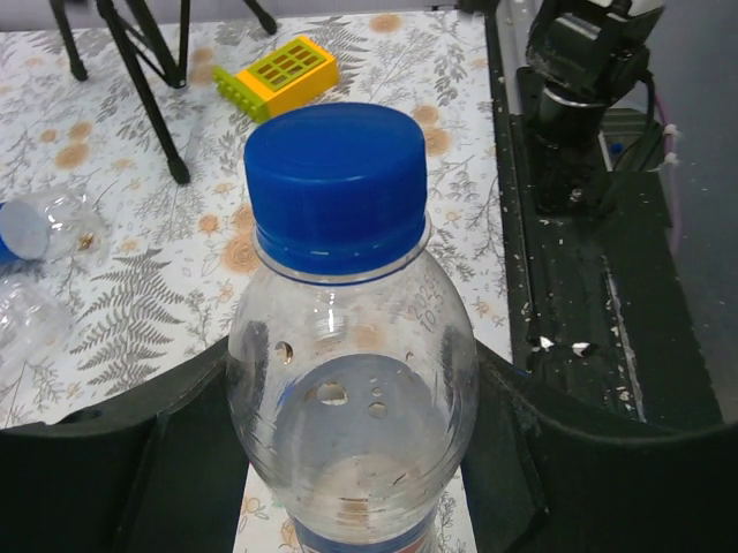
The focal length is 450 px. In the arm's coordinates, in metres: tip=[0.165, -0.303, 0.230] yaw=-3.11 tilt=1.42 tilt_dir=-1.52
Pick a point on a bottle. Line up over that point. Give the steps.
Bottle: pixel (352, 354)
Where the gripper would land: (355, 335)
Gap right in the image ≈ 0.006 m
Gap up in the image ≈ -0.030 m
Image right, in the arm's axes = (cos(yaw), sin(yaw)) = (cos(-3.11), sin(-3.11)) = (-1.000, -0.032)
Image up, in the arm's axes = (-sin(yaw), cos(yaw)) = (0.032, -1.000)
Move = gap right × image right + gap up × image up = 0.006 × (-1.000, -0.032) + (-0.030) × (0.032, -1.000) = (-0.007, 0.030) m
New position = tip + move = (0.165, -0.303) + (-0.007, 0.030) = (0.158, -0.273) m
Length of the move = √((-0.007)² + 0.030²) = 0.031 m
Lined up before the move (within 0.02 m)? 0.031 ≥ 0.02, so no
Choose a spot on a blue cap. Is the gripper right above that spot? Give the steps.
Blue cap: pixel (337, 175)
Where the gripper would land: (355, 335)
Gap right in the image ≈ 0.007 m (as if seen from straight overhead; perspective puts the point's pixel left of the landing spot)
Gap up in the image ≈ -0.016 m (as if seen from straight overhead; perspective puts the point's pixel above the landing spot)
Image right, in the arm's axes = (cos(yaw), sin(yaw)) = (cos(-3.11), sin(-3.11)) = (-1.000, -0.032)
Image up, in the arm's axes = (-sin(yaw), cos(yaw)) = (0.032, -1.000)
Move = gap right × image right + gap up × image up = 0.007 × (-1.000, -0.032) + (-0.016) × (0.032, -1.000) = (-0.008, 0.016) m
New position = tip + move = (0.165, -0.303) + (-0.008, 0.016) = (0.157, -0.287) m
Length of the move = √((-0.008)² + 0.016²) = 0.018 m
Lined up (within 0.02 m)? 0.018 < 0.02, so yes
